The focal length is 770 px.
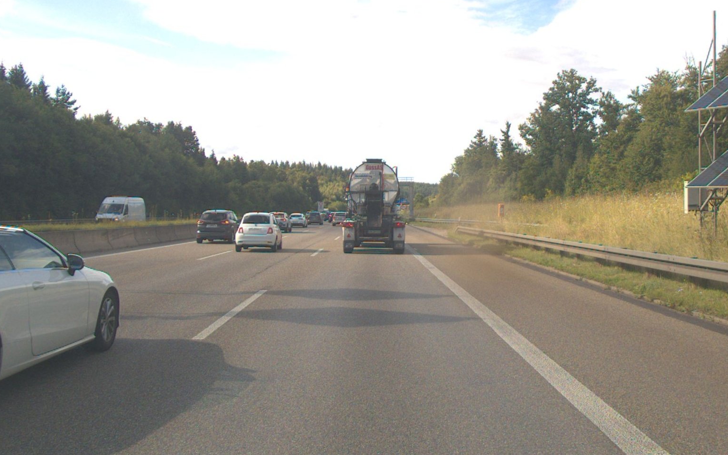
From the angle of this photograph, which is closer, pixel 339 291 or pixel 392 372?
pixel 392 372

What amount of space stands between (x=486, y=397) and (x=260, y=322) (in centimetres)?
512

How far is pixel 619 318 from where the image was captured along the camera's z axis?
11186 millimetres

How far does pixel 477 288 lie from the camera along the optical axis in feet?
52.0

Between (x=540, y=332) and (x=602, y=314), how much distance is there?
7.55 feet

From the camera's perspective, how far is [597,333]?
9.86m

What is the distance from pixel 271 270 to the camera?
20.4m

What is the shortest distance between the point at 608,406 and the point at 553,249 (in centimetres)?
2075

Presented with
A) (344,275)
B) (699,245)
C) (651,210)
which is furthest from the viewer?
(651,210)

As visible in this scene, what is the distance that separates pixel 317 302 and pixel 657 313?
5718mm

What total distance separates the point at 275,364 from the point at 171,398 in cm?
169

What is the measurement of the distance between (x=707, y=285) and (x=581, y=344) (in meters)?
5.85

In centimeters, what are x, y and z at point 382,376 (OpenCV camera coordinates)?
(17, 134, 726)

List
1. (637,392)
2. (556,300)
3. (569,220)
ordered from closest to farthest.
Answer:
(637,392), (556,300), (569,220)

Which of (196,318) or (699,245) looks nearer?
(196,318)

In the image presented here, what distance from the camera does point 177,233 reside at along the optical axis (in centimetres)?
4230

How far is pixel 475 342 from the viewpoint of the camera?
921cm

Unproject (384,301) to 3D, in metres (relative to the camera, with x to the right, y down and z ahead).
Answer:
(0.36, 1.24, 13.46)

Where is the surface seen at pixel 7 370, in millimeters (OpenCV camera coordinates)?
(-2816, 1079, 6183)

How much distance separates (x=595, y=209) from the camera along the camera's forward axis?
130 feet

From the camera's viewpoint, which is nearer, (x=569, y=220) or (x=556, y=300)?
(x=556, y=300)

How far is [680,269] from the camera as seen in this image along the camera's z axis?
14074 millimetres

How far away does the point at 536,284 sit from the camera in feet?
55.6
